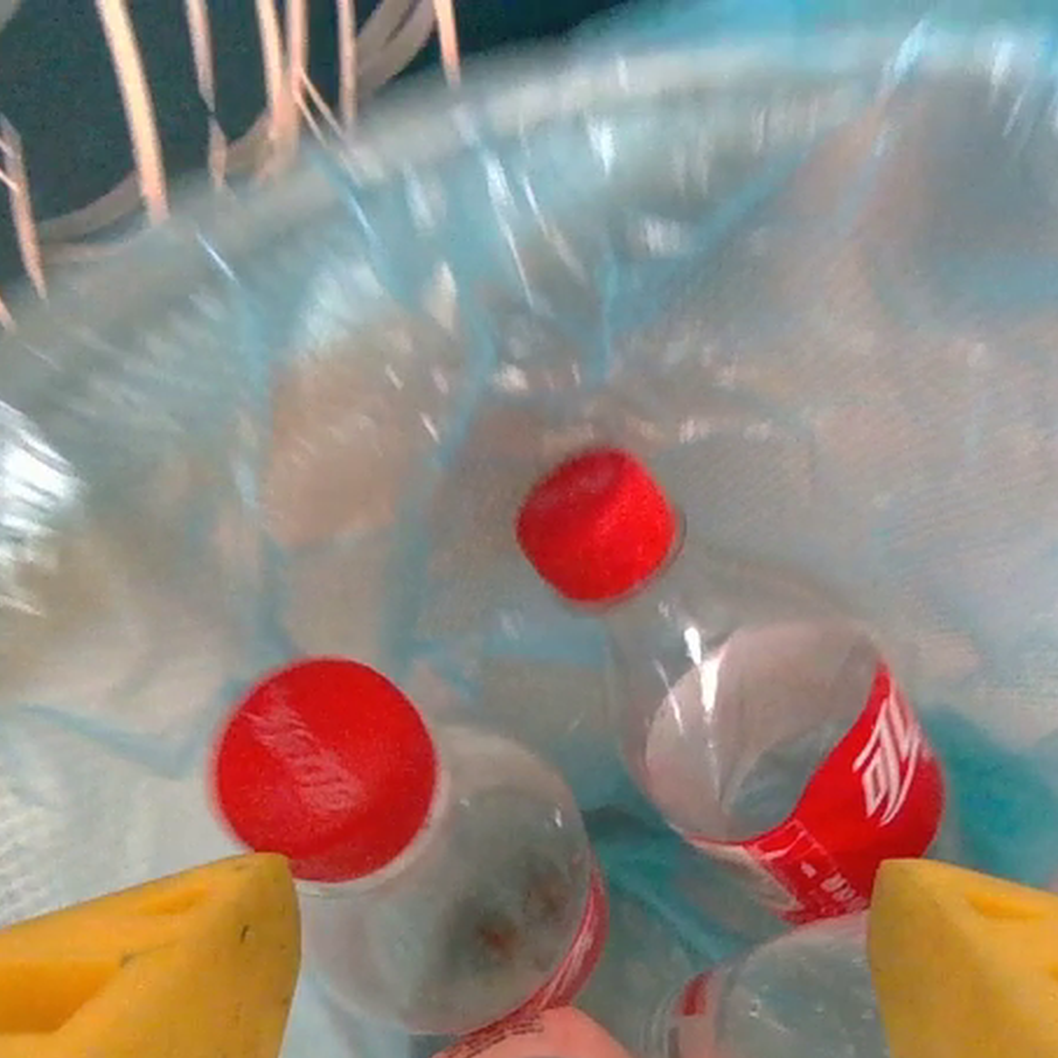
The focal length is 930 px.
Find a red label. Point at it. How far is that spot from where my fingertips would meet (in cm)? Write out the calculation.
Where the fingertips would meet: at (581, 902), depth ≈ 9.4 cm
Red label: at (853, 806), depth ≈ 20.9 cm
Forward = object depth - fingertip depth = 20.9 - 9.4 = 11.5 cm
Right of the fingertips ≈ 6.4 cm
Down from the fingertips ≈ 2.1 cm
Distance = √(forward² + right² + down²) = √(11.5² + 6.4² + 2.1²) = 13.3 cm
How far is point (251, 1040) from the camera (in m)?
0.083
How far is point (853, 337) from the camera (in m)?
0.162
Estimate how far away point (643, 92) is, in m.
0.126
